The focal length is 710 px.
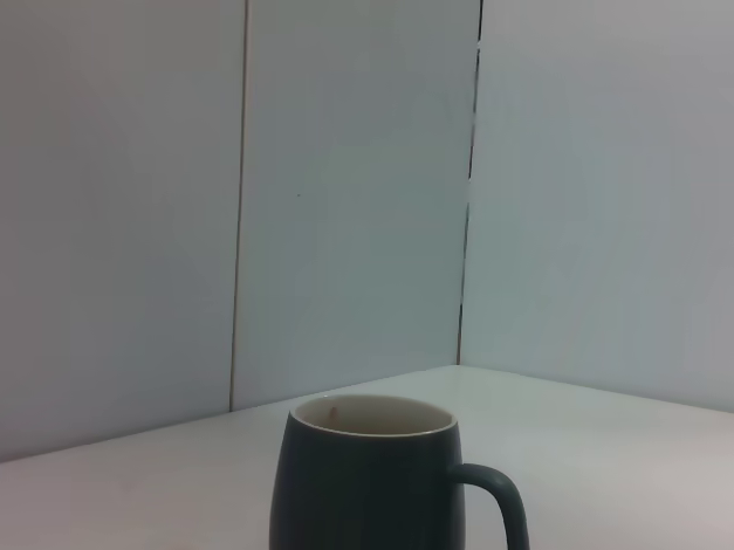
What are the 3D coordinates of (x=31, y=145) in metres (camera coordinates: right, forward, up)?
(-0.231, 0.494, 0.089)

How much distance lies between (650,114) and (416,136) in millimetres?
266

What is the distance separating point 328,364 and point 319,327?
47mm

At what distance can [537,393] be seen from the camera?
32.68 inches

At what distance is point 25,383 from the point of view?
1.672ft

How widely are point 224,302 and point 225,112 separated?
0.547 feet

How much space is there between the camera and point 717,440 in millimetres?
666

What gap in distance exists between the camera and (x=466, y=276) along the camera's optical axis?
0.973 metres

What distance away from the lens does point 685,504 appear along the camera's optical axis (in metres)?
0.491

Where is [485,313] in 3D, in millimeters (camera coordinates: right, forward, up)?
(159, 959, -51)

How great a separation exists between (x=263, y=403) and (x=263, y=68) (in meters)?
0.318

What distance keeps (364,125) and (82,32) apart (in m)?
0.326

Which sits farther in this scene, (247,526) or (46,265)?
(46,265)

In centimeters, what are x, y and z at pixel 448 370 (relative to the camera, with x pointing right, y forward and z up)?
(10.8, 94.3, -12.7)

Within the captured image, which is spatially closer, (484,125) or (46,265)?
(46,265)

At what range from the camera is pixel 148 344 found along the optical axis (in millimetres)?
583

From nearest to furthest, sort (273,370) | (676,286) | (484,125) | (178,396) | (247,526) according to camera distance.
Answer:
(247,526)
(178,396)
(273,370)
(676,286)
(484,125)

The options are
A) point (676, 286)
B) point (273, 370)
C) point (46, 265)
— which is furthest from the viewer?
point (676, 286)

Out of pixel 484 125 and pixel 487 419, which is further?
pixel 484 125

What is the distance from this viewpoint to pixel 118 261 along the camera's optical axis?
55.4 centimetres

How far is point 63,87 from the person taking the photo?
0.507 m

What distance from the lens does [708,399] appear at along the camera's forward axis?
802 millimetres

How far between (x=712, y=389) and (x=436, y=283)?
1.104 feet
